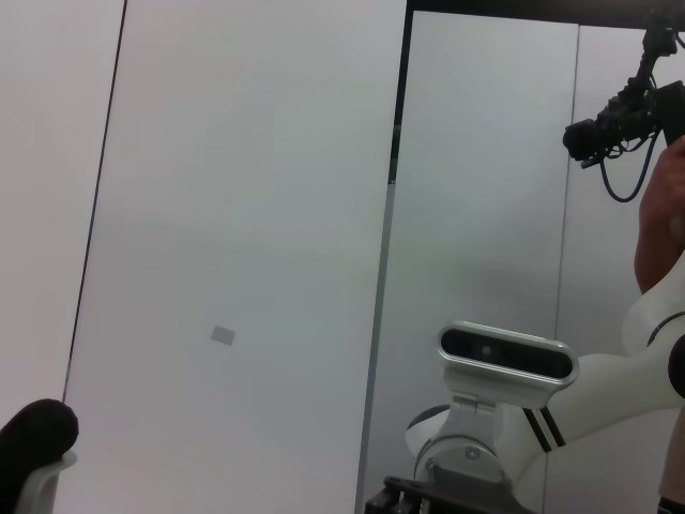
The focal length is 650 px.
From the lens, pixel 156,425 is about 81.5 cm away.
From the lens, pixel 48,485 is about 31.6 cm away.
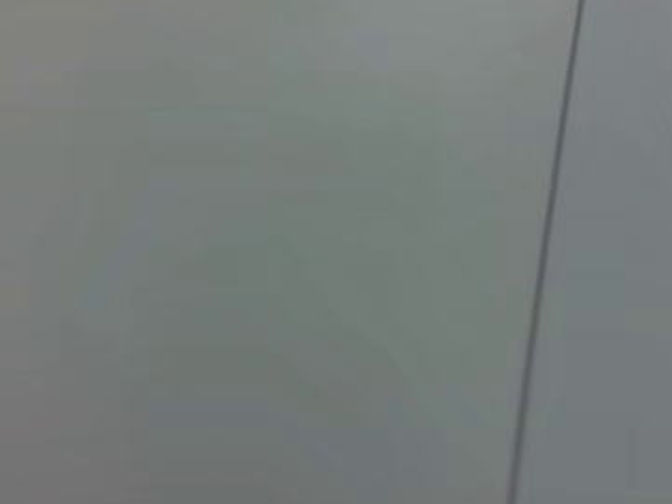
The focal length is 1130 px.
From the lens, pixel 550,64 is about 51.7 cm away.
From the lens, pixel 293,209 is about 40.5 cm away.
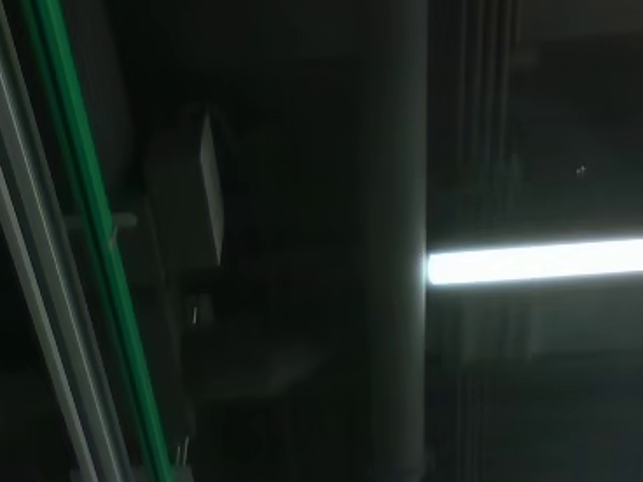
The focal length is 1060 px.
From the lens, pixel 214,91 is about 241.9 cm away.
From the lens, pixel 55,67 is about 192.6 cm away.
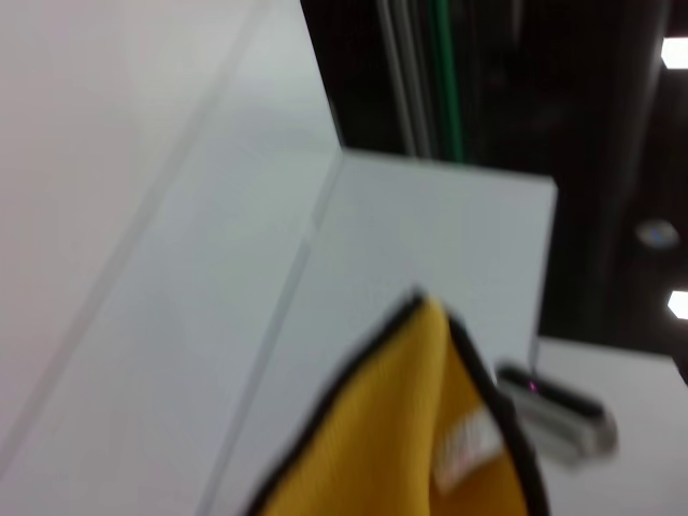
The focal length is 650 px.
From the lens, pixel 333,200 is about 113.4 cm away.
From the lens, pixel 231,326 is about 91.2 cm away.
